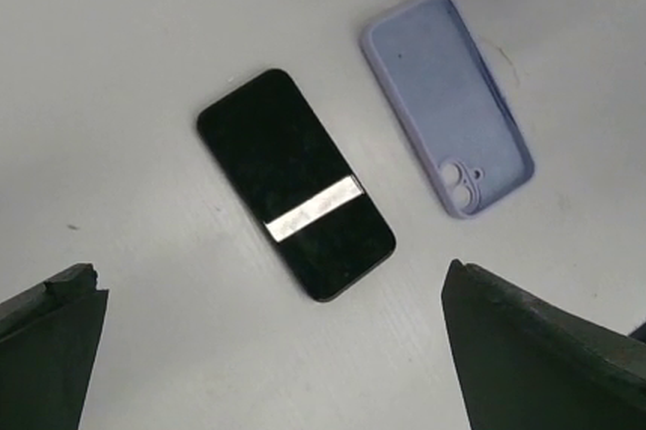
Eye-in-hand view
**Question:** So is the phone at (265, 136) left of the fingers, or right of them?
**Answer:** Horizontally, the phone at (265, 136) is offset from the gripper to the left.

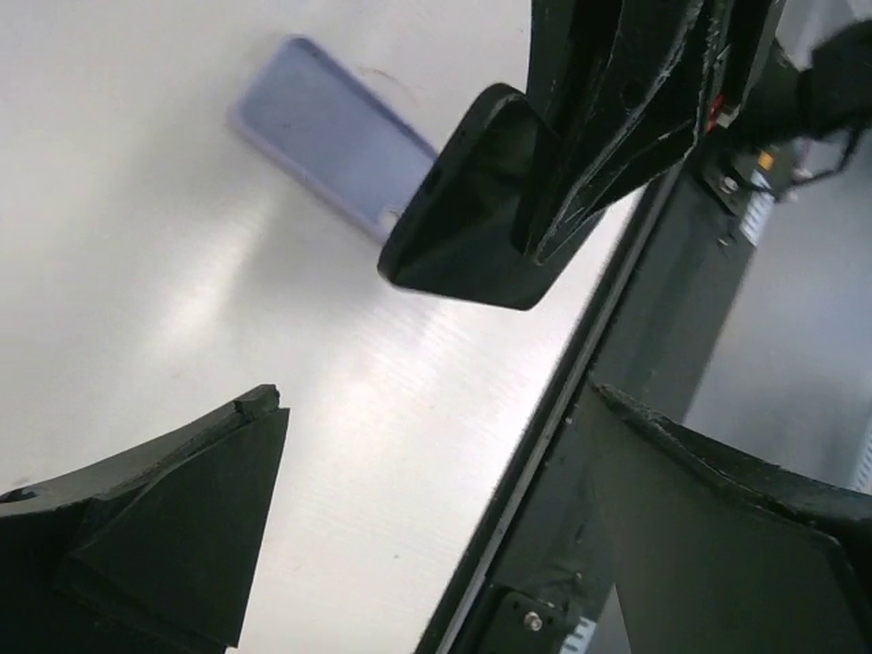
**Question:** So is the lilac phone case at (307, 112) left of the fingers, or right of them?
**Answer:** Horizontally, the lilac phone case at (307, 112) is offset from the gripper to the left.

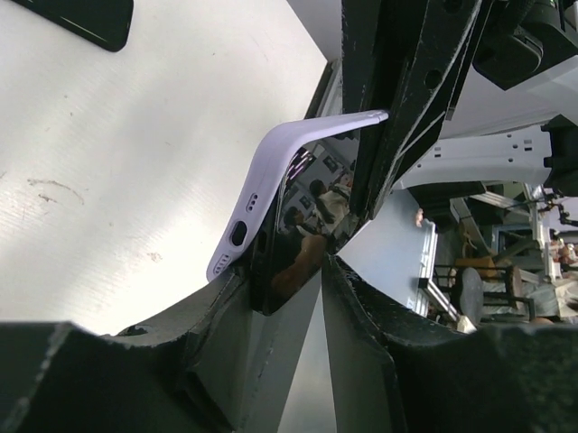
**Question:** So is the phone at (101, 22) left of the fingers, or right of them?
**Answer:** Horizontally, the phone at (101, 22) is offset from the gripper to the left.

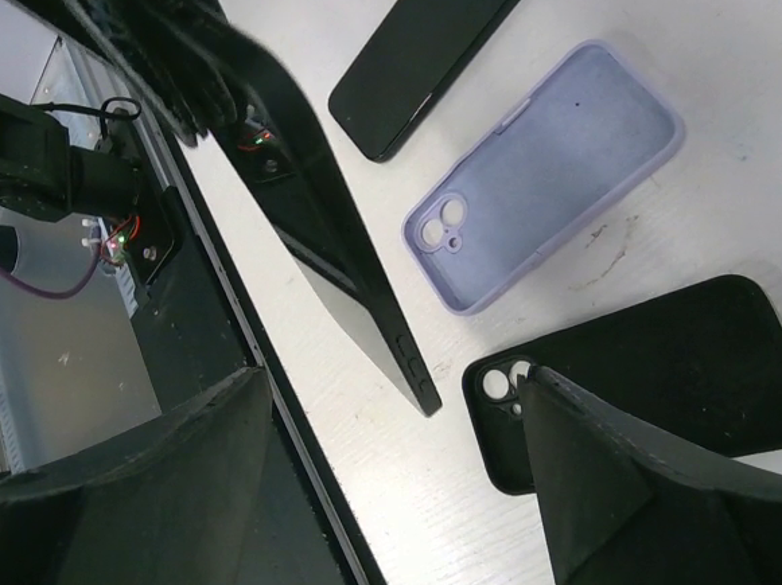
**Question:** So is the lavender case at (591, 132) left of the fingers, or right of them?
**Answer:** Horizontally, the lavender case at (591, 132) is offset from the gripper to the right.

